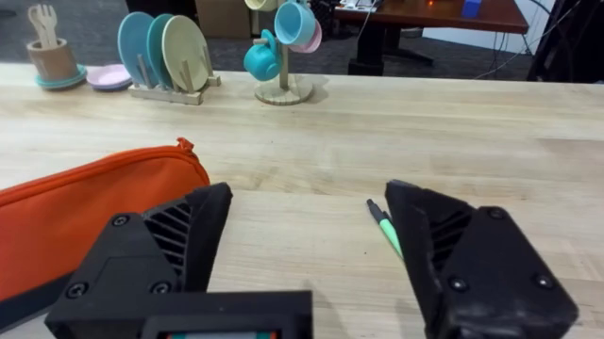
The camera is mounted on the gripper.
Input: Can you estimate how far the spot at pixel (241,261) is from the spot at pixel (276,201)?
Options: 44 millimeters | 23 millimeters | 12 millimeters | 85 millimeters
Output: 85 millimeters
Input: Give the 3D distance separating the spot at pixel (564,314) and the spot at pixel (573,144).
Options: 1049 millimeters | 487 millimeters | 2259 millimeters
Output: 487 millimeters
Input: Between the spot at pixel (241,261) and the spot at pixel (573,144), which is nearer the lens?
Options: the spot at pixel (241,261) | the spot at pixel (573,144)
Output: the spot at pixel (241,261)
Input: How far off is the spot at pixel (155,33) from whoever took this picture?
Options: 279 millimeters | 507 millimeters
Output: 507 millimeters
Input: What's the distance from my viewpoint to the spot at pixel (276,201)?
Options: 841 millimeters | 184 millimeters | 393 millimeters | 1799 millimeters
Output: 393 millimeters
